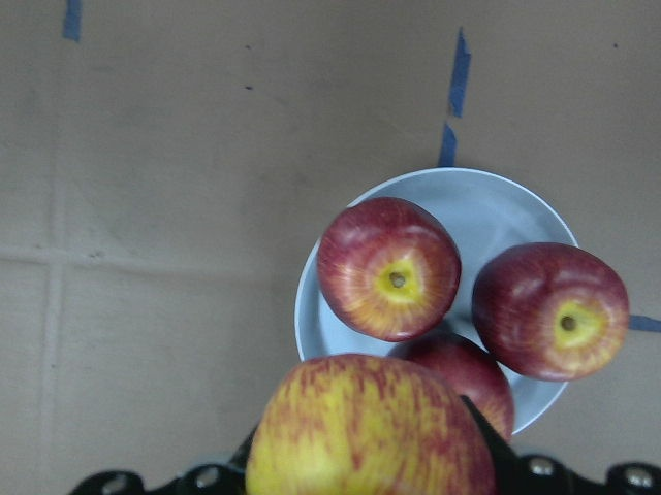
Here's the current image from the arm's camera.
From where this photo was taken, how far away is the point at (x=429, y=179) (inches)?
About 11.3 in
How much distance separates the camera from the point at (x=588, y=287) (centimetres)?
About 24.4 cm
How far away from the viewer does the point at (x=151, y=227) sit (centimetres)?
About 30.1 cm
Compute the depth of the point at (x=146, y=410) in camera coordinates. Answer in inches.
About 12.5 in
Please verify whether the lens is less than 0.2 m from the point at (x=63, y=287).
Nope
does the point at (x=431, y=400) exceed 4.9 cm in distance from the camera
Yep
